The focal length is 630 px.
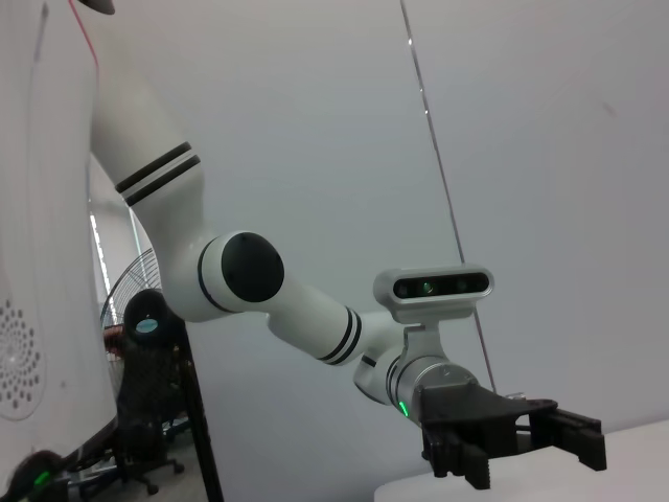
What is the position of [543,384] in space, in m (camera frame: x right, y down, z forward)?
(0.274, 0.179, 0.866)

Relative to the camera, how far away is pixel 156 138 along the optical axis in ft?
1.680

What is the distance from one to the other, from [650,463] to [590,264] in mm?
262

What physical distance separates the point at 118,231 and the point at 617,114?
1.454 metres

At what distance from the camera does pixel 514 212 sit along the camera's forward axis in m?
0.868

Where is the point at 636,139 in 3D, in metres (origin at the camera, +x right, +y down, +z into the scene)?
(0.398, -0.152, 0.862)

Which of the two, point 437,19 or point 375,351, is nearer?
point 375,351

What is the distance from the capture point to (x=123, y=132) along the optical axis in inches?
19.80

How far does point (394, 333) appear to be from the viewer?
2.015 ft

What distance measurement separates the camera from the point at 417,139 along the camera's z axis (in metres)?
0.872

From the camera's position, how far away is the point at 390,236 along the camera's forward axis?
0.872 m

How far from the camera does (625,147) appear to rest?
0.863 metres

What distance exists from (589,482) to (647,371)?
217 millimetres

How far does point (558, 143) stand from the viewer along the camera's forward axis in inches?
34.10

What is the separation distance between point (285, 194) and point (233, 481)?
405 mm

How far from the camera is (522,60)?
86.8 cm

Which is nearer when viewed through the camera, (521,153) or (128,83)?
(128,83)

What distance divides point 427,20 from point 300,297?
1.624 feet

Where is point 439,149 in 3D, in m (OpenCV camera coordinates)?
(0.135, -0.142, 0.872)

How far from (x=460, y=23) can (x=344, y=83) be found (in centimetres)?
17.7

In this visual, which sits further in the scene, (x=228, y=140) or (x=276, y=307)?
(x=228, y=140)
